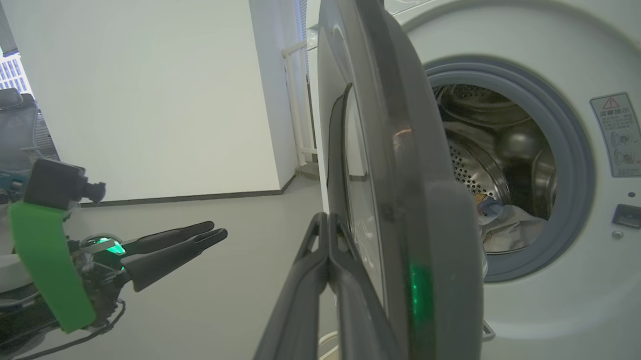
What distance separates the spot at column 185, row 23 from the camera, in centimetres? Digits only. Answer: 131.3
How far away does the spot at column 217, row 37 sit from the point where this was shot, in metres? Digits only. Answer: 1.324
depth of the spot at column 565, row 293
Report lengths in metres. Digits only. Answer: 0.275
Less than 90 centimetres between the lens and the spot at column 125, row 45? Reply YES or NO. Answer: NO
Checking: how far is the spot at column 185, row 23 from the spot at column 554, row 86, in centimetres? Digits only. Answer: 165.3
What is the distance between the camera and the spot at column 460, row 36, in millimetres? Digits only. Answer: 283
